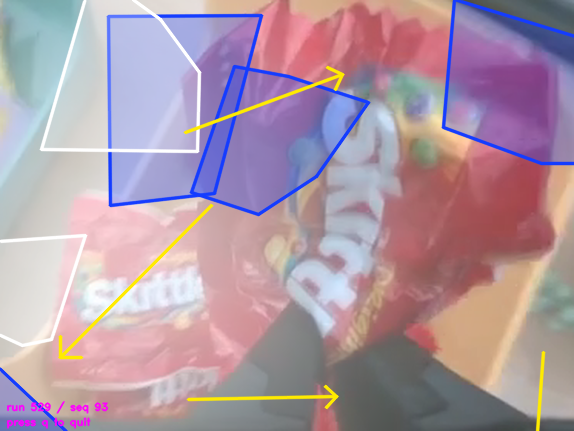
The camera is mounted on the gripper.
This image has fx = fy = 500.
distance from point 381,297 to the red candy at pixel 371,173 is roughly 2 cm
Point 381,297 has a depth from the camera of 8 cm.
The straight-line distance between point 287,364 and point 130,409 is 15 cm.
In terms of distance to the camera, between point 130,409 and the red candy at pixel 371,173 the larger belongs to point 130,409.
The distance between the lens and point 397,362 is 7 cm.
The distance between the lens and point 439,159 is 7 cm.
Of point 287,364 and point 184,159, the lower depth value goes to point 287,364.
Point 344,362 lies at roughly 8 cm from the camera.
